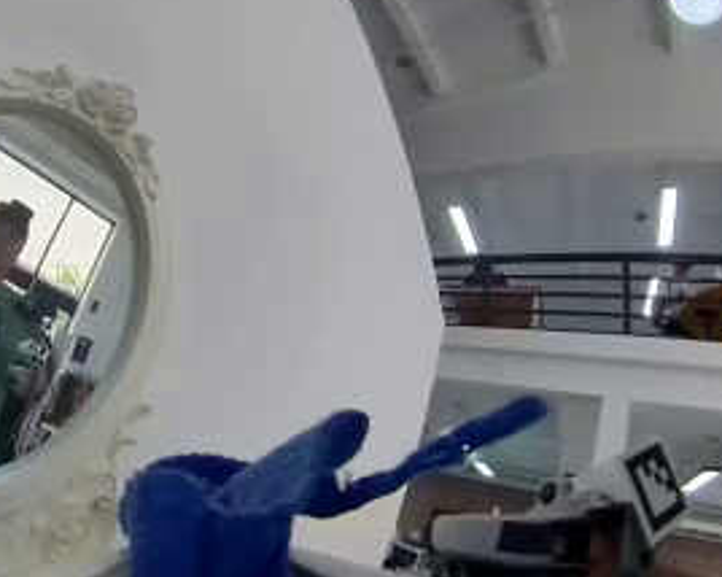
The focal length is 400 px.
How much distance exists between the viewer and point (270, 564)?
77mm

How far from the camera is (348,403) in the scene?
124.2 cm

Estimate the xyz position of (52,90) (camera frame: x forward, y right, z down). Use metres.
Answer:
(0.448, -0.408, -0.308)

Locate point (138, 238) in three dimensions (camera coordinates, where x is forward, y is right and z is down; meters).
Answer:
(0.607, -0.358, -0.093)

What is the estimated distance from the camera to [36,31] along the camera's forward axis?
0.432 m

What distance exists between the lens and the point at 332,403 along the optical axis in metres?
1.151

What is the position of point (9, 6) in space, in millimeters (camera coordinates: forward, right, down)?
(394, -457, -448)

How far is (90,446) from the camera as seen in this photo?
18.86 inches

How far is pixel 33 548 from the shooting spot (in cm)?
38.4

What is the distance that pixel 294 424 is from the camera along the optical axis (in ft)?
3.208

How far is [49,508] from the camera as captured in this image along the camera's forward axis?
416 millimetres

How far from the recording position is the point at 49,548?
0.402 m
